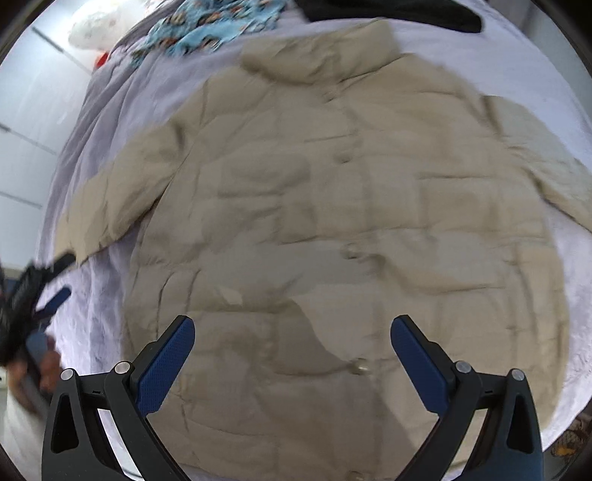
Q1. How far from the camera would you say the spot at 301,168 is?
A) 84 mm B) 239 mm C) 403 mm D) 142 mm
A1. B) 239 mm

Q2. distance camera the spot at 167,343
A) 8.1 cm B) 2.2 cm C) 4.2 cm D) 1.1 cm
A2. A) 8.1 cm

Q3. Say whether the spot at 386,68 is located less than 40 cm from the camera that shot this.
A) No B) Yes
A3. B) Yes

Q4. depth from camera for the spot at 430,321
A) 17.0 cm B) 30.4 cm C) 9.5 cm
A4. A) 17.0 cm

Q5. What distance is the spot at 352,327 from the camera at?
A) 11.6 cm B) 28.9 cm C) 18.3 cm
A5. C) 18.3 cm

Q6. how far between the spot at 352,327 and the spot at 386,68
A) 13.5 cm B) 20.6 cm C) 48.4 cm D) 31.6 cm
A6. D) 31.6 cm

